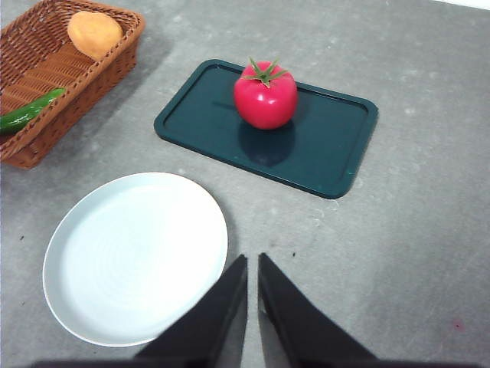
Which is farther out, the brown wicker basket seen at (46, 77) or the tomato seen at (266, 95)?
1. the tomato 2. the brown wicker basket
2
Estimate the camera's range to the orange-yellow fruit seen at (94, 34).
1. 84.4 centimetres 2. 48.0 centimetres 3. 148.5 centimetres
2
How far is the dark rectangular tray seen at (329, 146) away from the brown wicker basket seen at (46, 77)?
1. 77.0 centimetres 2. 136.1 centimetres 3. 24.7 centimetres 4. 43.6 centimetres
4
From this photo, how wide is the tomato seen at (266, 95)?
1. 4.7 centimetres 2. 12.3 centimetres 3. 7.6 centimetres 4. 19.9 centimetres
3
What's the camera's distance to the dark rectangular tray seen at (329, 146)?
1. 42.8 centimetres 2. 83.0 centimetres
1
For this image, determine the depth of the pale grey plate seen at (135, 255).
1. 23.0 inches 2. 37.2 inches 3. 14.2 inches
3
